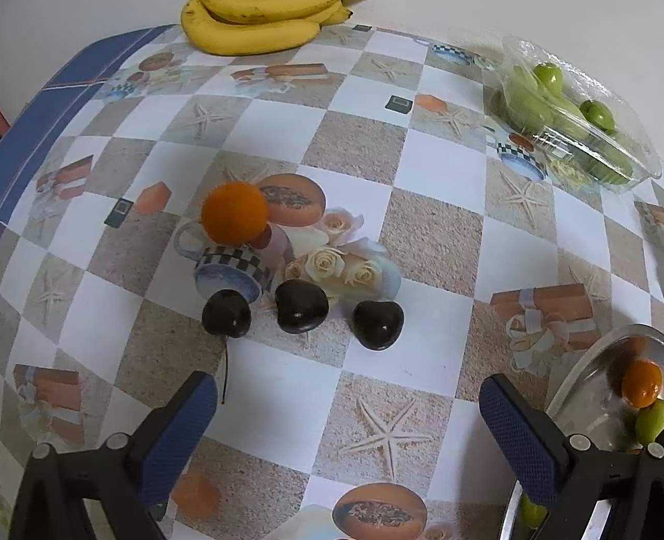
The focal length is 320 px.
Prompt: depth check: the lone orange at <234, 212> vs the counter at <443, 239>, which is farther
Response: counter

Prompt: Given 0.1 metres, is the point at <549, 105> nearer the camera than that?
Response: no

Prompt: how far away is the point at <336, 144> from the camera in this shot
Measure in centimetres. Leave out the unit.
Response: 22.2

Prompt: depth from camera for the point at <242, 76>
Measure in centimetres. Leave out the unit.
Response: 26.0

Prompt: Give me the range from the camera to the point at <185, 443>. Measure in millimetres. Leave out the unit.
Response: 77

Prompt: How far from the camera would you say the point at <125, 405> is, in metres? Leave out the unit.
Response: 0.153

